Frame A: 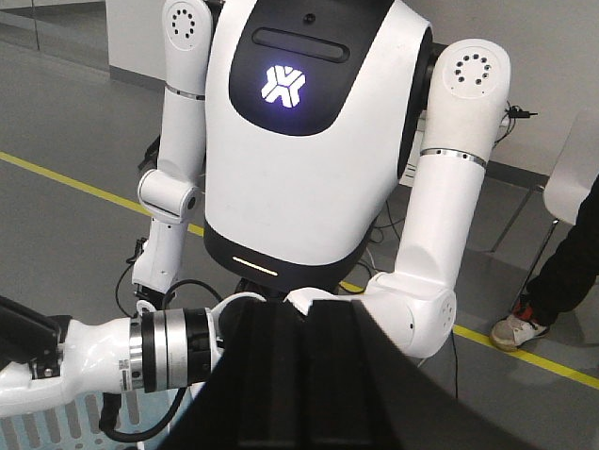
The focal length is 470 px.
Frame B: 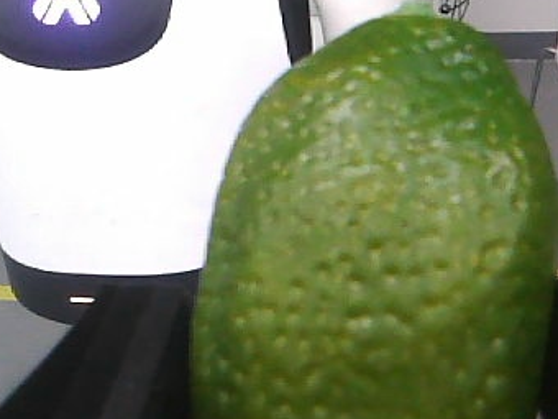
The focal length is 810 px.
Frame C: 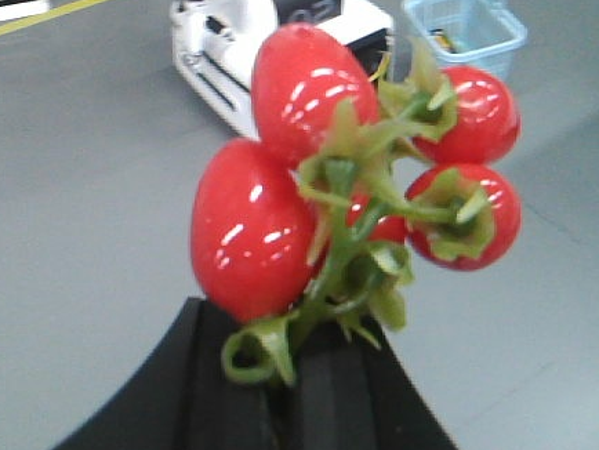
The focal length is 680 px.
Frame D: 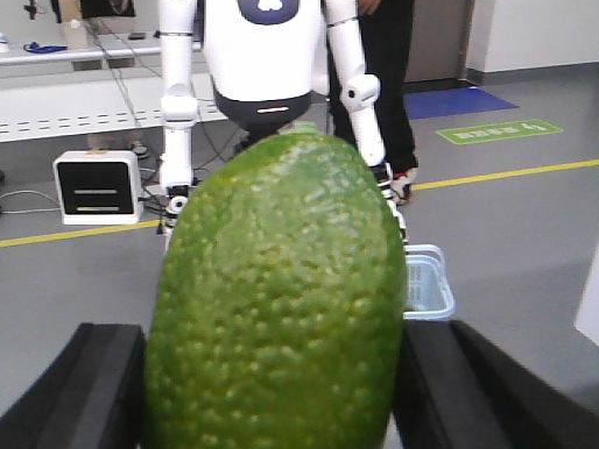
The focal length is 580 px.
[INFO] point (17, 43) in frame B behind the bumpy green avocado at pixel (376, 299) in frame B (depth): 2 ft
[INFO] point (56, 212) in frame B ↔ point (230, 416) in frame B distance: 2 ft
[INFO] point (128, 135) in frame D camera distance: 12 ft
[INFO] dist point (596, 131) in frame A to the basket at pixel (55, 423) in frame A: 8 ft
